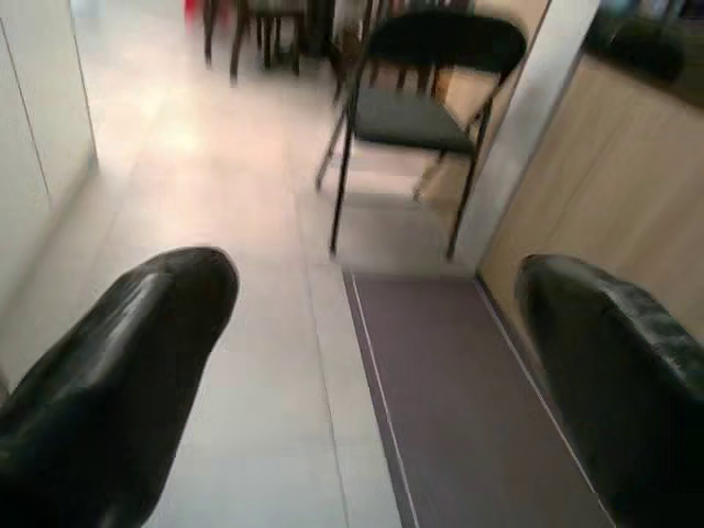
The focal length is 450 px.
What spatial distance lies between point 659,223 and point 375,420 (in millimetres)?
706

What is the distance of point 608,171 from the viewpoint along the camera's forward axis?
975 millimetres

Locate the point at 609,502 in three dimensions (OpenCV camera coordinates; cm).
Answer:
(4.2, 4.0, 7.3)

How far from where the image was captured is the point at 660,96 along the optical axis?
0.872 metres

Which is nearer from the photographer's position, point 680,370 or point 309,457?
point 680,370

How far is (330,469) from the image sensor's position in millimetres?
887

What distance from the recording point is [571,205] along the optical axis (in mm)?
1081

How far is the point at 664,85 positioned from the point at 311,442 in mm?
1014

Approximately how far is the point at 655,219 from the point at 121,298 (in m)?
1.037

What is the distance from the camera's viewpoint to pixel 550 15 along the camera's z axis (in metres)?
1.122

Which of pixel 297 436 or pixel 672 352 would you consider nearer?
pixel 672 352

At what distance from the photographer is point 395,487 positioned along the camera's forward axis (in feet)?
2.862

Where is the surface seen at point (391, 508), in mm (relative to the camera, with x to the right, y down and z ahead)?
(73, 474, 843)

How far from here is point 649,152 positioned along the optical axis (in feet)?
2.920

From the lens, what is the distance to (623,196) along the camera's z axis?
942 mm

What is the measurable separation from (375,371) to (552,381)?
1.029m

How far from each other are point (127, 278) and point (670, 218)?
1022 mm

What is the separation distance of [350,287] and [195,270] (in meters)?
1.241

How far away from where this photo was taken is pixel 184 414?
8.0 cm

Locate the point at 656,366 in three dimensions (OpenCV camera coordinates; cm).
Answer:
(4.3, 1.5, 6.3)

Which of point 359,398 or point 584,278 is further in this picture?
point 359,398
